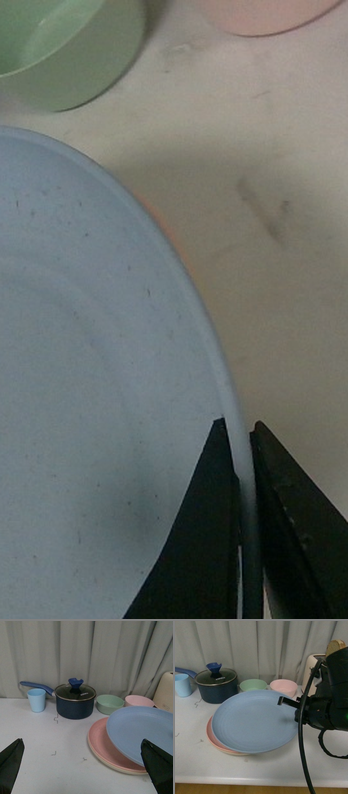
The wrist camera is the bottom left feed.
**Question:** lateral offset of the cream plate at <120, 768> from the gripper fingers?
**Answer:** Right: 12.5cm.

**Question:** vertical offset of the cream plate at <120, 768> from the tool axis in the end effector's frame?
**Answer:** Down: 23.4cm.

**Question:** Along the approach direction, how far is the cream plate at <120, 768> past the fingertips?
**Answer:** 15.7cm.

